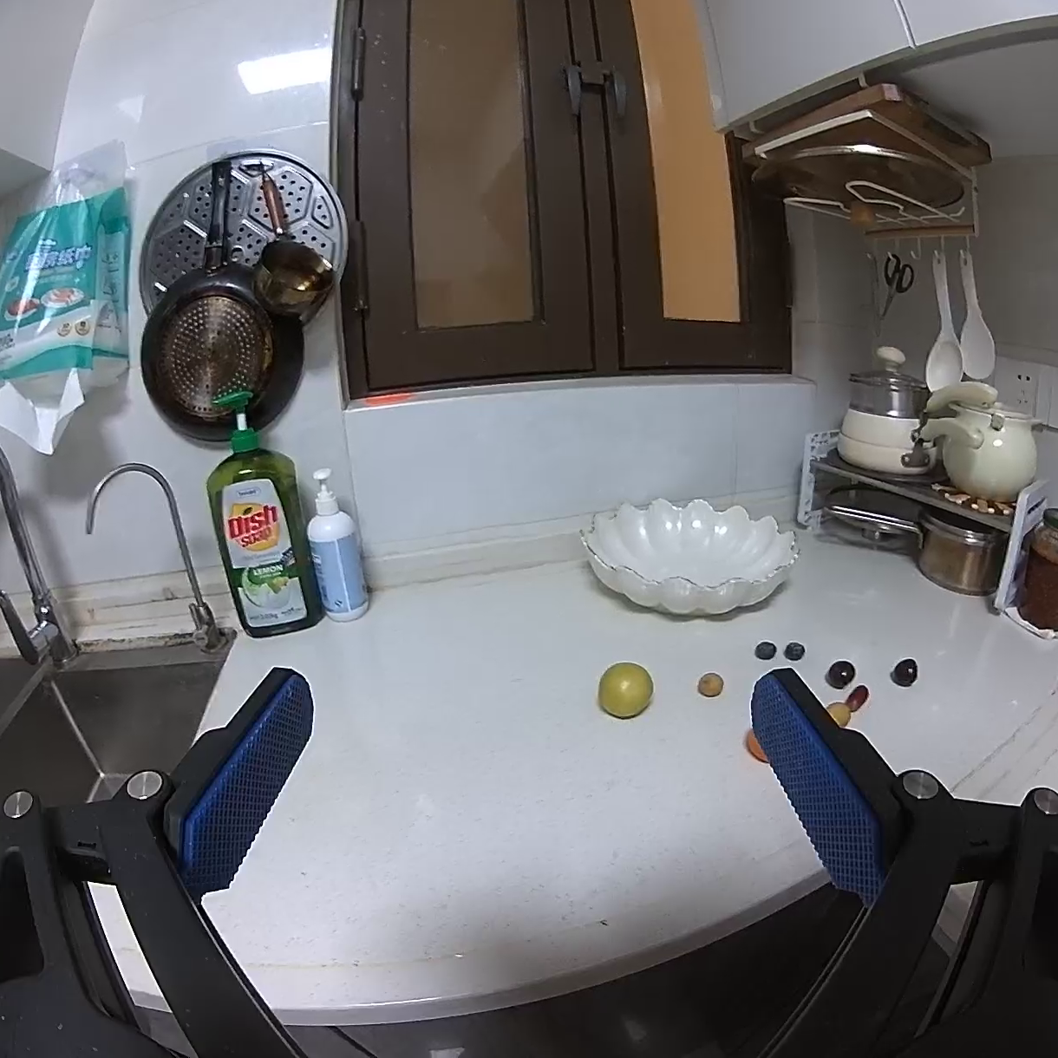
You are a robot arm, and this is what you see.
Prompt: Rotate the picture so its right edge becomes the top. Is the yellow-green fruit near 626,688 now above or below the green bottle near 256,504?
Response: Above.

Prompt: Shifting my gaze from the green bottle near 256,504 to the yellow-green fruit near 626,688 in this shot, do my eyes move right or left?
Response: Right.

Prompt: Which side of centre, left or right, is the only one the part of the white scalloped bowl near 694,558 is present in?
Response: Right.

